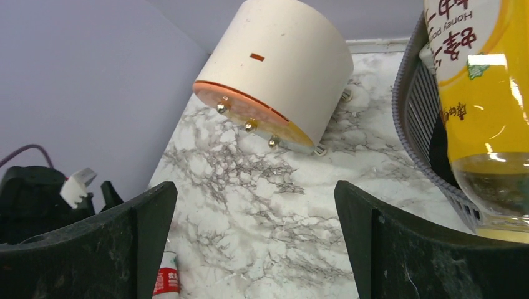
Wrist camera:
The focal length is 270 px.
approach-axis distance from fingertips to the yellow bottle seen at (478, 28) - 3.0 centimetres
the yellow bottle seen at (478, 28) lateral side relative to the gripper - right
